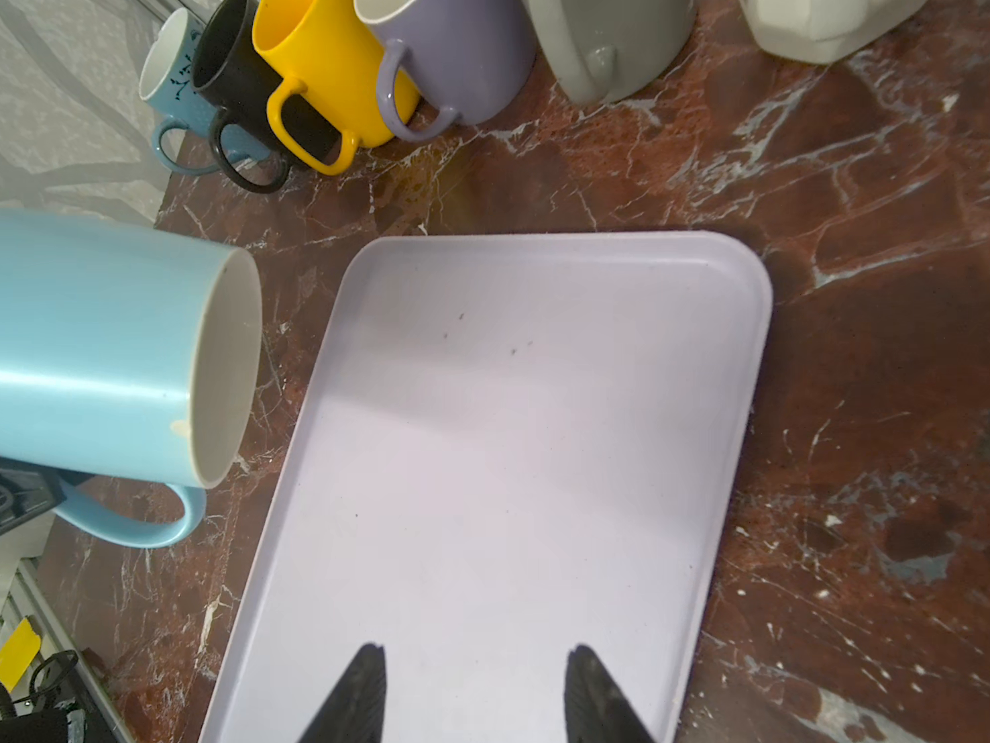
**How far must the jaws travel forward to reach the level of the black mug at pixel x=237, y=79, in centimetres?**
around 35.3cm

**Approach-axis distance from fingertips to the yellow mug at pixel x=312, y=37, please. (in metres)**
around 0.288m

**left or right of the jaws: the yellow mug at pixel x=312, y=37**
left

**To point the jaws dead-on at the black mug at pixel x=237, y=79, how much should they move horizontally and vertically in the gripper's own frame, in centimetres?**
left: 17.1cm, then up: 14.0cm

